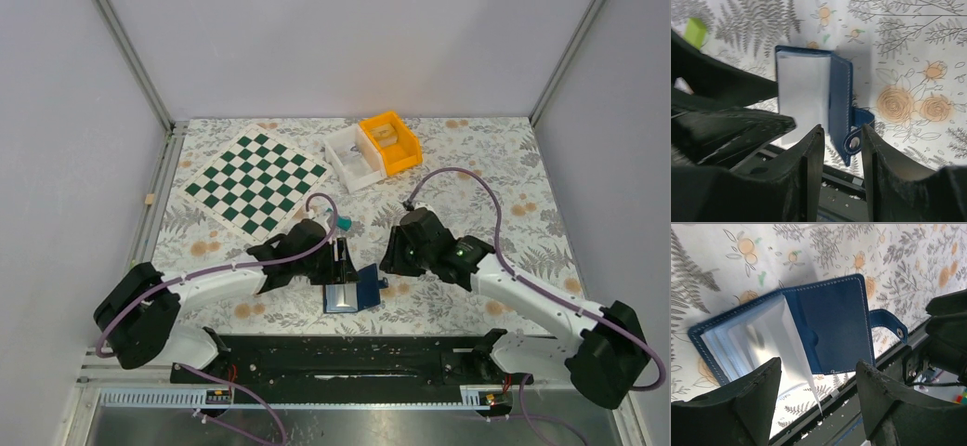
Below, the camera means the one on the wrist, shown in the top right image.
Relative to the gripper, the green block at pixel [696, 30] is on the left.
In the gripper's forward direction, the gap from the tips to the green block at pixel [696, 30] measures 207 millimetres.
